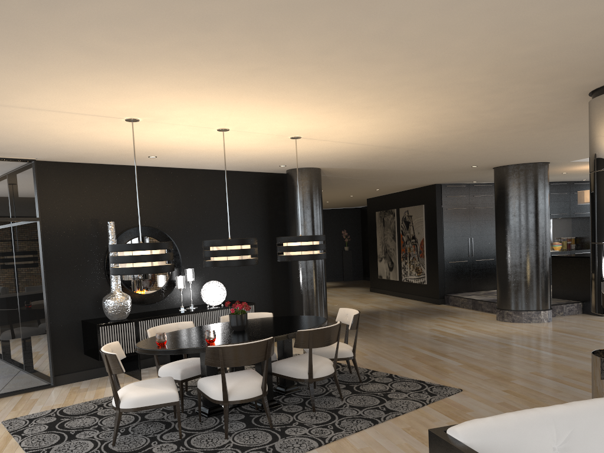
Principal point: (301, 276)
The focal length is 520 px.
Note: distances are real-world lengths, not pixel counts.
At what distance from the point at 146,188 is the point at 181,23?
15.5 ft

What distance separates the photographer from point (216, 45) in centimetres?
290

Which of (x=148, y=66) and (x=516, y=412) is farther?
(x=148, y=66)

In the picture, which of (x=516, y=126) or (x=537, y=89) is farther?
(x=516, y=126)

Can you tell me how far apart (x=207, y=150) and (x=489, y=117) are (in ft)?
10.2

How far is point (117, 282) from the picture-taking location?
21.0 ft

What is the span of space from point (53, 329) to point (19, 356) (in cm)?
48

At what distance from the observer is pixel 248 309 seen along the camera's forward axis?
514cm

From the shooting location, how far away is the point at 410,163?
26.7 feet

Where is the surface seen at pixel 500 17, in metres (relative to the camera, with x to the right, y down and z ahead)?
(1.03, -1.35, 2.71)

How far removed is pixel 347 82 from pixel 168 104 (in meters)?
1.41

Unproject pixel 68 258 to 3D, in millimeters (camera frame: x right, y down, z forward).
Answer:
(-2891, -219, 6436)

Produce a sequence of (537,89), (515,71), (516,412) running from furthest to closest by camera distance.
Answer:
(537,89) > (515,71) > (516,412)

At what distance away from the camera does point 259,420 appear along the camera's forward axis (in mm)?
4732

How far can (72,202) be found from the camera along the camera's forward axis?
6.45 metres

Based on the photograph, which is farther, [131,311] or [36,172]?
[131,311]

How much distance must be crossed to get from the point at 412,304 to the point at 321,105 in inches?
333

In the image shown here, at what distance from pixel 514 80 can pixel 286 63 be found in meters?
1.79

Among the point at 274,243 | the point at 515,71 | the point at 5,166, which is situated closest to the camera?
the point at 515,71

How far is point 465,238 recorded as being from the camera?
1195 cm

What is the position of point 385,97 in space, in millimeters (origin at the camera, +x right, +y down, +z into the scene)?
(667, -1430, 4164)

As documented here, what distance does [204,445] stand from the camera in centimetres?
423

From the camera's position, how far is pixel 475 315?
1015cm
